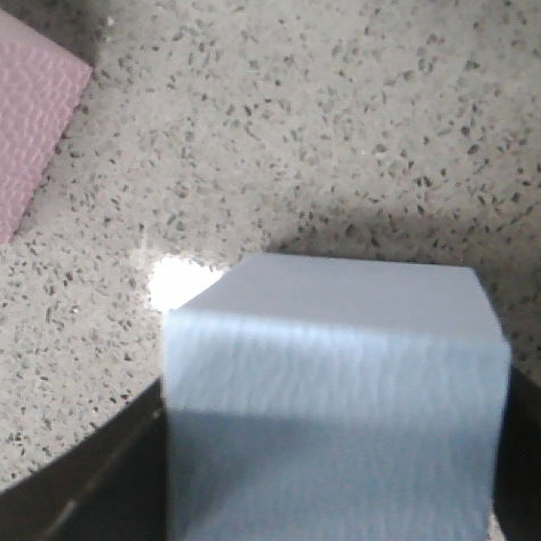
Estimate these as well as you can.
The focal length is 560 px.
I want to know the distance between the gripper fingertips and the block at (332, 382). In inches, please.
Estimated at 0.9 in.
